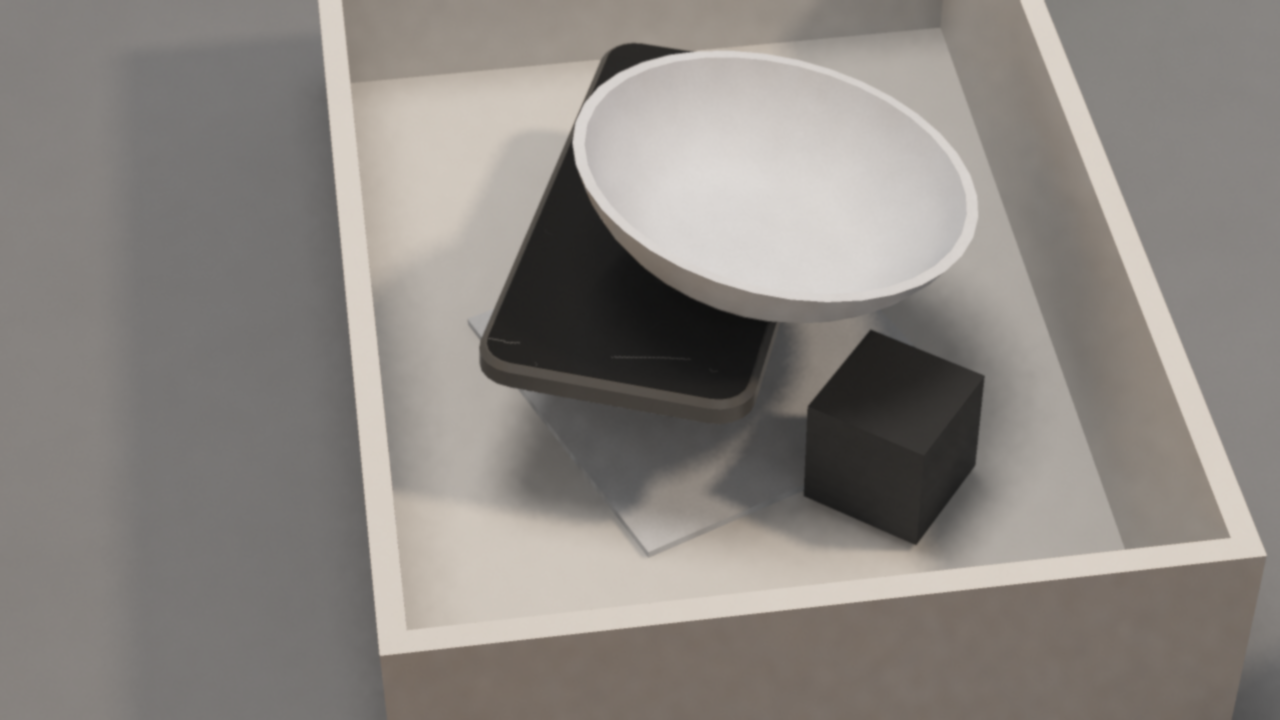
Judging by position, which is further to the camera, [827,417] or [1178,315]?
[1178,315]

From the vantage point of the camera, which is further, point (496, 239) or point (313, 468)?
point (496, 239)

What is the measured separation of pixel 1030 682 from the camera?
0.654 metres

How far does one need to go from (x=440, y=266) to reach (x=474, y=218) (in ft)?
0.075

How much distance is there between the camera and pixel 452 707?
631 millimetres

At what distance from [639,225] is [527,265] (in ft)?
0.106

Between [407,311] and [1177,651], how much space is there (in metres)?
0.254

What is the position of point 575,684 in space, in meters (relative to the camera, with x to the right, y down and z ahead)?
(-0.014, 0.073, 0.631)

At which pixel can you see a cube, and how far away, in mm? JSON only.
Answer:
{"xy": [892, 436], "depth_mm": 712}

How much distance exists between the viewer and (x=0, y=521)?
747mm

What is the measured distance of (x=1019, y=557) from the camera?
28.75 inches

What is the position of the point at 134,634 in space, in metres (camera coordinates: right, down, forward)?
(-0.129, 0.070, 0.719)

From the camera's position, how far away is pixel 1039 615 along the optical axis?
637 mm

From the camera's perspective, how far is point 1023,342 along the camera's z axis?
2.586 feet

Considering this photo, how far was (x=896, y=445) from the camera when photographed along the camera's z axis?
27.97 inches

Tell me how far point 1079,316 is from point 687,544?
0.403ft

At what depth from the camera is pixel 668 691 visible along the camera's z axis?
0.637 m

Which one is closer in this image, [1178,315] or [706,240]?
[706,240]
